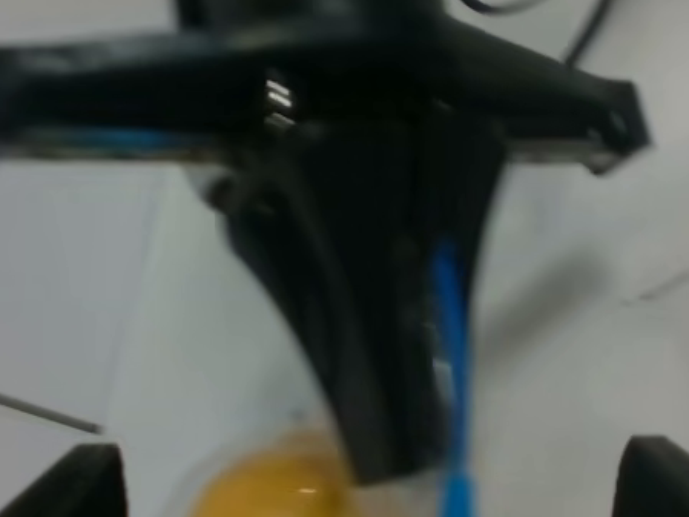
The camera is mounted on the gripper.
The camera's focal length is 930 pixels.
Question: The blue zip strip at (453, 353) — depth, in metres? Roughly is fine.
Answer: 0.20 m

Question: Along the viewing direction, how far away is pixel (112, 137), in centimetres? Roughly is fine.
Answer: 19 cm

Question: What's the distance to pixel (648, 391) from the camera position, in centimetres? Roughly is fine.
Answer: 29 cm

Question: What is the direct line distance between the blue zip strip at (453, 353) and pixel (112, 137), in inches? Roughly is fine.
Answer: 3 in

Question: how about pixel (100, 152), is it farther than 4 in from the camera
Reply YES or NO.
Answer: YES

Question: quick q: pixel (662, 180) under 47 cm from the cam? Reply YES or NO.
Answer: YES

